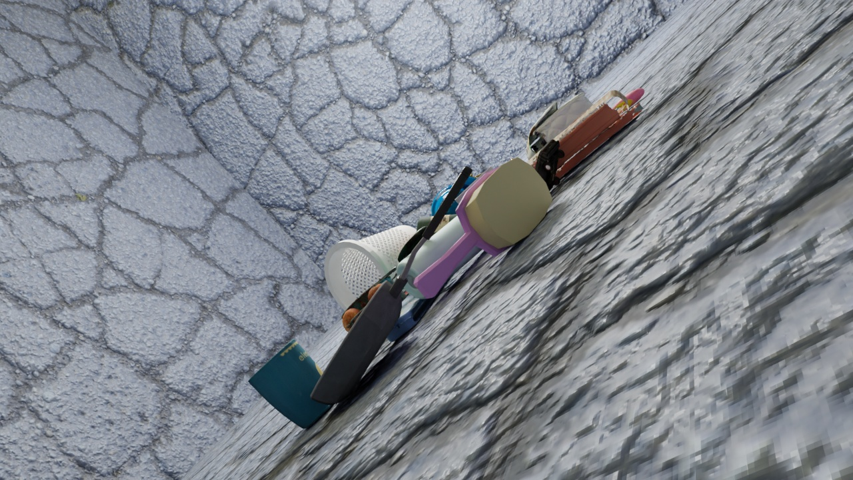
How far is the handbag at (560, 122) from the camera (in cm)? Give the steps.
Edge pixels: (527, 155), (588, 98)
True span across the view ~ 15.5 cm
Span in the image = sqrt((588 - 527)**2 + (155 - 98)**2) = 83 px
Focal length ~ 610 px
Distance = focal length * true span / span in the image = 610 * 15.5 / 83 = 113.9 cm
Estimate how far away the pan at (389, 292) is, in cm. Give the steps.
Edge pixels: (472, 169), (324, 402)
True span across the view ~ 34.8 cm
Span in the image = sqrt((472 - 324)**2 + (402 - 169)**2) = 276 px
Distance = focal length * true span / span in the image = 610 * 34.8 / 276 = 76.9 cm
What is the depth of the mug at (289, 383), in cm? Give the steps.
Edge pixels: (270, 359), (322, 415)
True span across the view ~ 10.9 cm
Span in the image = sqrt((322 - 270)**2 + (415 - 359)**2) = 76 px
Distance = focal length * true span / span in the image = 610 * 10.9 / 76 = 87.5 cm
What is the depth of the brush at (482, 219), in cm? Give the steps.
Edge pixels: (413, 281), (550, 192)
True span across the view ~ 19.6 cm
Span in the image = sqrt((550 - 413)**2 + (281 - 192)**2) = 163 px
Distance = focal length * true span / span in the image = 610 * 19.6 / 163 = 73.3 cm
